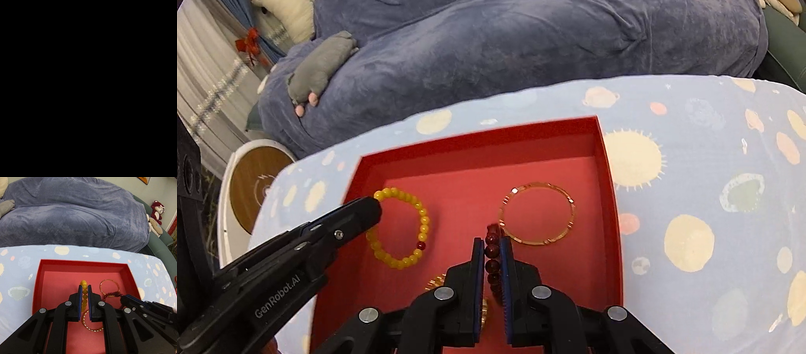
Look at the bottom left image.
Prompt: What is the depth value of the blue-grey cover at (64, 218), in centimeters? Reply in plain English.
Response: From where the picture was taken, the blue-grey cover at (64, 218) is about 56.3 centimeters away.

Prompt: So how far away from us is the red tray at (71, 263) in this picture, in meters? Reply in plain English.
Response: The red tray at (71, 263) appears at a camera distance of 0.195 meters.

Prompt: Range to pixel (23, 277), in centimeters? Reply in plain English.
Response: Pixel (23, 277) is at a depth of 17.6 centimeters.

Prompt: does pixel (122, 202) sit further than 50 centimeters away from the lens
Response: Yes

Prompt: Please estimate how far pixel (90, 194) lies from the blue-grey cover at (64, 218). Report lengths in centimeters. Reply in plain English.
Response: Pixel (90, 194) and the blue-grey cover at (64, 218) are 55.8 centimeters apart.

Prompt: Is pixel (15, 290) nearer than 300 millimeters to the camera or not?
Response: Yes

